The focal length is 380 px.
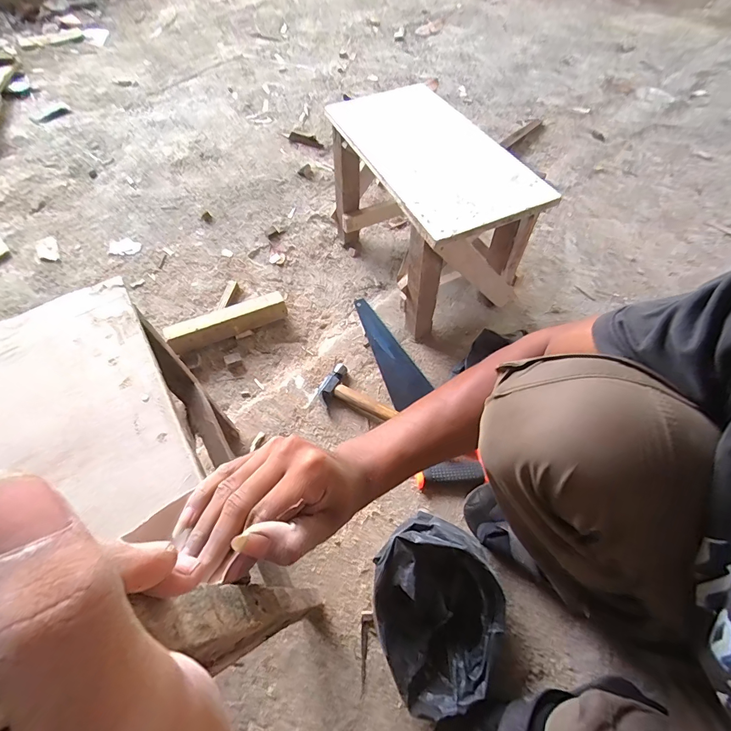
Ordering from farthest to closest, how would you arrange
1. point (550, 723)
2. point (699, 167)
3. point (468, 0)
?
point (468, 0) > point (699, 167) > point (550, 723)

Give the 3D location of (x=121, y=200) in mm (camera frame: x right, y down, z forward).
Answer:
(-643, -434, 997)

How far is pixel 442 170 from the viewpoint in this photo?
1.934 feet

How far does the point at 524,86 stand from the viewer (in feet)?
3.96

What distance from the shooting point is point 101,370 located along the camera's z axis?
301 millimetres

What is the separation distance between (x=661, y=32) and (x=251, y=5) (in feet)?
5.27

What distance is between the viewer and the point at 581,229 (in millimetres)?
903

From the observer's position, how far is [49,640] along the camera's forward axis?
66mm

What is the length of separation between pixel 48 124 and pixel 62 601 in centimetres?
162.9

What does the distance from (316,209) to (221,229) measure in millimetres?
242

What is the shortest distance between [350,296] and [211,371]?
0.33 m

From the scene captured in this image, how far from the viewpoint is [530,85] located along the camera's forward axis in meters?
1.21

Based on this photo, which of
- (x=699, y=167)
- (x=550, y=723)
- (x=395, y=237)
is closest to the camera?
(x=550, y=723)

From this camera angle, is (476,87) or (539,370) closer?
(539,370)

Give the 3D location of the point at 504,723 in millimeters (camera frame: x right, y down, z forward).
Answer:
(162, 417, 442)

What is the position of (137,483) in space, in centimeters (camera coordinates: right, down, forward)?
(-15.5, 8.0, 25.7)

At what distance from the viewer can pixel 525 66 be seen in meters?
1.28

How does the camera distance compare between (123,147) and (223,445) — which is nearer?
(223,445)

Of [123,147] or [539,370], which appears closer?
[539,370]

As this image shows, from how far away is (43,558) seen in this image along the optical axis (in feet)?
0.24

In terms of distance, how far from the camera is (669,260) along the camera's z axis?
0.85 metres

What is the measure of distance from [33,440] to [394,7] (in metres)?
2.00

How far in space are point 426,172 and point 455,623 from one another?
0.64 m
